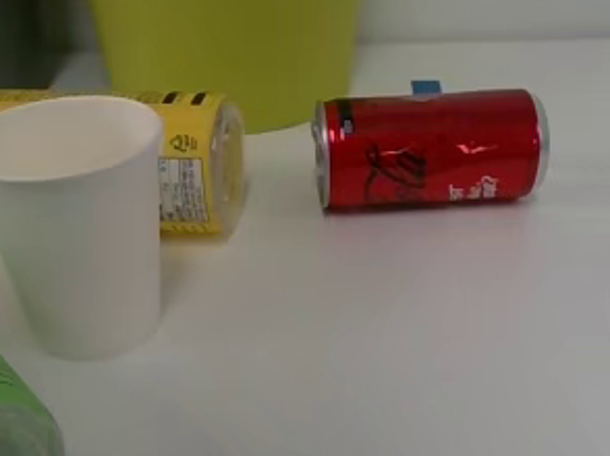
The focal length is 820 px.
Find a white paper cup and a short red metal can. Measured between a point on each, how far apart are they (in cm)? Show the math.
White paper cup: pixel (77, 220), depth ≈ 26.7 cm
Short red metal can: pixel (430, 146), depth ≈ 37.1 cm
Offset across the image ≈ 14.1 cm
Depth offset = 37.1 - 26.7 = 10.4 cm
Distance = sqrt(offset across the image^2 + depth offset^2) = sqrt(14.1^2 + 10.4^2) = 17.5 cm
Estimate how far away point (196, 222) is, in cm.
36.4
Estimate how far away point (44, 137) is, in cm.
31.1
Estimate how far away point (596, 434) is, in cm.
26.6
